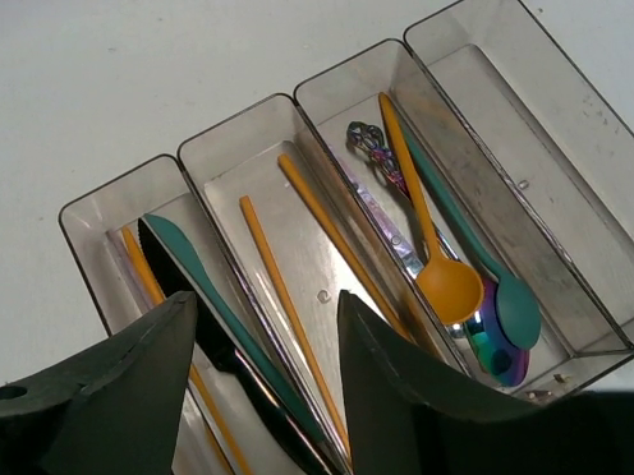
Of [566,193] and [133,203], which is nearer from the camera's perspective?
[133,203]

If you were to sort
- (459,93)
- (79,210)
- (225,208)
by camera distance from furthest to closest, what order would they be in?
(459,93), (225,208), (79,210)

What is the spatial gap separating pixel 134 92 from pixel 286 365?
0.234m

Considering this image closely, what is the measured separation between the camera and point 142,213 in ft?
1.115

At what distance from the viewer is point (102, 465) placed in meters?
0.073

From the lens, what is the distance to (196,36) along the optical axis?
0.389 metres

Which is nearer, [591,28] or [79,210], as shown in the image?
[79,210]

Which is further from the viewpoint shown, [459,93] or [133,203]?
[459,93]

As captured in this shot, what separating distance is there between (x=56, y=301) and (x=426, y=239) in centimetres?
25.0

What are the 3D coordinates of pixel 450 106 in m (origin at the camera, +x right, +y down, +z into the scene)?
(0.079, -0.077, 0.303)

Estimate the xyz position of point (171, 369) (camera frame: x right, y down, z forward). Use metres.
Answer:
(-0.035, 0.032, 0.118)

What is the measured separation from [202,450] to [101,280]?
12.2 centimetres

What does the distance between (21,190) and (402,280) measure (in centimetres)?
27.9

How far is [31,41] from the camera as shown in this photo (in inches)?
15.32

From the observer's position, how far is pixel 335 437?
0.990 feet

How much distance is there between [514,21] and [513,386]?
0.770 ft

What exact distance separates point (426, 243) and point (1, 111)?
332 mm

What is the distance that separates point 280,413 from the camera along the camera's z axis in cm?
30.3

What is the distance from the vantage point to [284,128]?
0.341m

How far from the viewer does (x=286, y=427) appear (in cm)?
30.1

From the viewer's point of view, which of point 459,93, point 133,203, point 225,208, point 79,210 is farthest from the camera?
point 459,93

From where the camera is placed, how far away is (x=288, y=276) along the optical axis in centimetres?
33.4

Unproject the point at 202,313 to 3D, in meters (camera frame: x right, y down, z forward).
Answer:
(-0.074, 0.049, 0.319)
